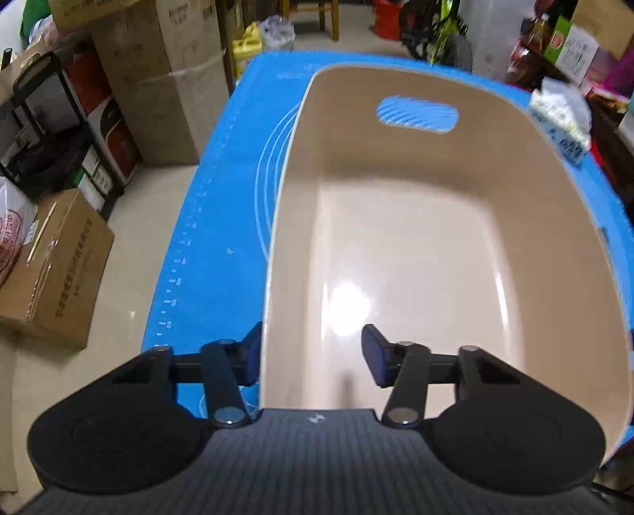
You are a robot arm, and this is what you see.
Point to a beige tub, then give the depth in mm.
x=563, y=222, 173 millimeters
closer one? the point at x=508, y=459 / the point at x=452, y=275
the point at x=508, y=459
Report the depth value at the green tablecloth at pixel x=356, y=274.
I can't spot any green tablecloth.
